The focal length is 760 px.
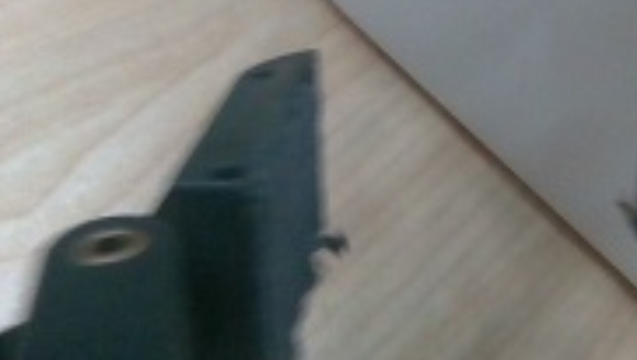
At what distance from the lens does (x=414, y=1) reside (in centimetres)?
16.7

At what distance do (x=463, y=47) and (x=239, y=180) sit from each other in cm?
9.9

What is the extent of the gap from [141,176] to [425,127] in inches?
2.61

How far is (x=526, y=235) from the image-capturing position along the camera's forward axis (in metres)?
0.17

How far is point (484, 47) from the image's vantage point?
156 millimetres

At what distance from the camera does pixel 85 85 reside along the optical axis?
0.619 ft

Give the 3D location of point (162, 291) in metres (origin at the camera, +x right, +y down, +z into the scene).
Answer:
(-0.013, 0.009, 0.067)

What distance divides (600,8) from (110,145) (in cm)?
11.4

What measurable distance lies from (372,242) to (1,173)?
0.270 feet

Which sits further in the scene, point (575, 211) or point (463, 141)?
point (463, 141)

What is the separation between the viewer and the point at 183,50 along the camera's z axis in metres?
0.20

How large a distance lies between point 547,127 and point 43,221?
0.11 m

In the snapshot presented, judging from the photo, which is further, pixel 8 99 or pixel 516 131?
pixel 8 99

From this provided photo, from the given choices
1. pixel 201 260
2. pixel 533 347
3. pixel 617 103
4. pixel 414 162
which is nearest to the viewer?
pixel 201 260

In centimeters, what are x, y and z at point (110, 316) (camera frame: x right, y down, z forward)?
(-1.6, 1.1, 6.6)

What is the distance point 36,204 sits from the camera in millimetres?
172

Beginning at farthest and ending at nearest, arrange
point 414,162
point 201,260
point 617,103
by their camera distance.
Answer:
point 414,162 > point 617,103 > point 201,260

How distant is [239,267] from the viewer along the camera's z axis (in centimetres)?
7.8

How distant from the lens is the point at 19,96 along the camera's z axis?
0.19 metres

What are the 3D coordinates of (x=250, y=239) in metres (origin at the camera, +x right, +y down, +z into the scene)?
(-0.006, 0.006, 0.077)

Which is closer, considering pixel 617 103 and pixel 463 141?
pixel 617 103

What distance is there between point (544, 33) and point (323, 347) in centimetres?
7.5

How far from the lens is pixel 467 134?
183 millimetres
